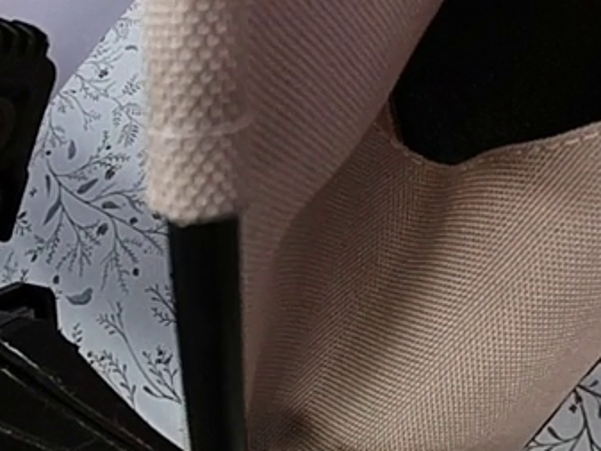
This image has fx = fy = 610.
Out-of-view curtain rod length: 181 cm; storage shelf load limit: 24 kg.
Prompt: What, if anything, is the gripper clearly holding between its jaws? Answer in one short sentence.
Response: Nothing can be clearly seen held between its jaws.

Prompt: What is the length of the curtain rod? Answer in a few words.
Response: 181 cm

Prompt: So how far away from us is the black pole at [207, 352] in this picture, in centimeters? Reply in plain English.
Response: 5.6 centimetres.

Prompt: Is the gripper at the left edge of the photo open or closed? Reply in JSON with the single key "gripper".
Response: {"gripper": "open"}

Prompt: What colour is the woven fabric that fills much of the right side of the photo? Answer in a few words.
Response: Beige, slightly pinkish

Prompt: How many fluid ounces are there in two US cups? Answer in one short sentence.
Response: There are 16 US fluid ounces in two US cups.

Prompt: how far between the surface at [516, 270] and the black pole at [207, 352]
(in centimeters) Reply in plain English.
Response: It's about 5.2 centimetres.

